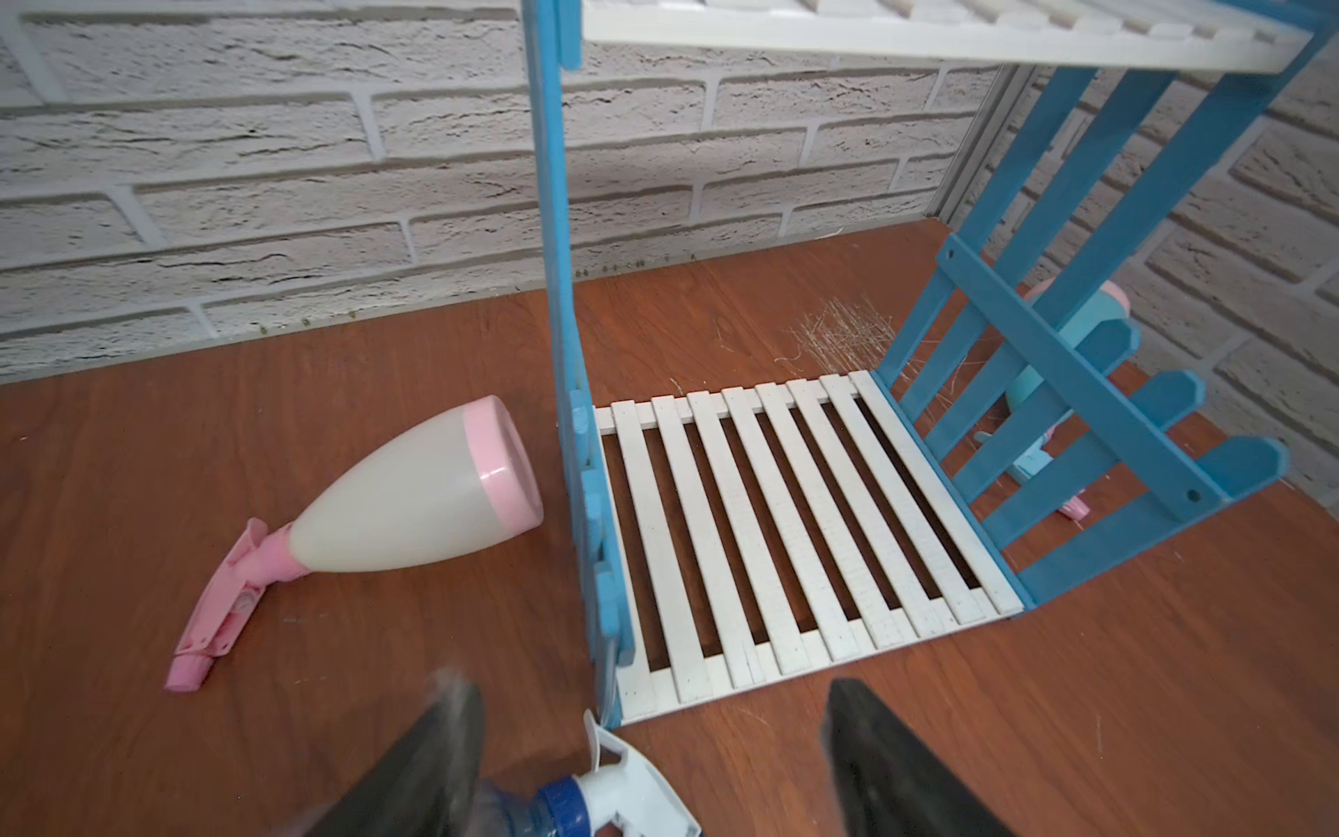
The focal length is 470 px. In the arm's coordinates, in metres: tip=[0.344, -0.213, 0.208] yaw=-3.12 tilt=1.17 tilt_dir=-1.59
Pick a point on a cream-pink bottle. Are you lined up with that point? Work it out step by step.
Cream-pink bottle: pixel (439, 495)
Spot straight below the gripper: (625, 791)
Error right in the picture ~ -0.109 m
Error up in the picture ~ 0.119 m
Picture right, in the arm's axes = (cos(yaw), sin(yaw)) = (cos(-3.12), sin(-3.12)) = (-1.000, -0.022)
Picture up, in the arm's axes = (-sin(yaw), cos(yaw)) = (0.022, -1.000)
Move = error right * picture right + error up * picture up = -0.109 * (-1.000, -0.022) + 0.119 * (0.022, -1.000) = (0.112, -0.117) m
New position = tip + move = (0.344, -0.213) + (0.112, -0.117) = (0.456, -0.330) m
Distance to move = sqrt(0.112**2 + (-0.117)**2) = 0.162 m
Lined up (within 0.02 m)? 0.162 >= 0.02, so no
